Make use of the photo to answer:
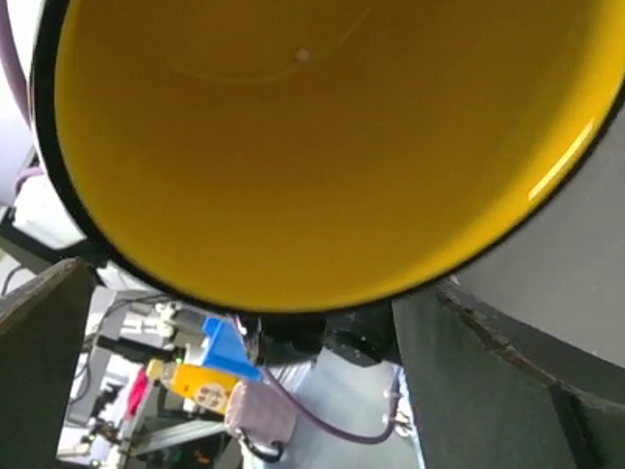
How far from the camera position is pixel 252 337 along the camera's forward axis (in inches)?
5.11

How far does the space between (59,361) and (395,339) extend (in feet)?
1.526

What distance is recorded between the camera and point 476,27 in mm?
119

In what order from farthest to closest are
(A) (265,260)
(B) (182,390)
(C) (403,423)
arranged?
(B) (182,390), (C) (403,423), (A) (265,260)

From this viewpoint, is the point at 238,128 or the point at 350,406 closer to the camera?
the point at 238,128

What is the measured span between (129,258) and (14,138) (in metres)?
0.811

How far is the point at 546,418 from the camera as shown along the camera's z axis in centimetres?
7.8

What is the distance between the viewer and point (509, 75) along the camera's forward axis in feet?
0.370

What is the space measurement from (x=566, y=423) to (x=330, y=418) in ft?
2.545

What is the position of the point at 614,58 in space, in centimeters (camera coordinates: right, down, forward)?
(4.5, -2.7, 9.3)

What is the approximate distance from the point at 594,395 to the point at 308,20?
10.9 centimetres

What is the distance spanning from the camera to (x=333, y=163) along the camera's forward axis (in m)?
0.135

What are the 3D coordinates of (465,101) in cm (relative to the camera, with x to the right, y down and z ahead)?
(3.0, -2.6, 12.1)

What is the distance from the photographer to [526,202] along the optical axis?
107mm

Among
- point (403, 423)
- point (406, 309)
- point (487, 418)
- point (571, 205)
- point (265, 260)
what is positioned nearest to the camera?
point (487, 418)

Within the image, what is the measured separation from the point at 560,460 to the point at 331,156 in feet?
0.261

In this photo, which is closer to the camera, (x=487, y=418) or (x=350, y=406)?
(x=487, y=418)

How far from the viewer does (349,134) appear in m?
0.138

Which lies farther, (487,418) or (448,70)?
(448,70)

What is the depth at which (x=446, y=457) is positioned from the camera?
115mm

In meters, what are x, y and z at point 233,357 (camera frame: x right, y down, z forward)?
(-0.153, 0.236, 1.185)

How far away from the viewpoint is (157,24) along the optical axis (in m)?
0.138

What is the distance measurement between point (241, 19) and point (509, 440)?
0.360 feet
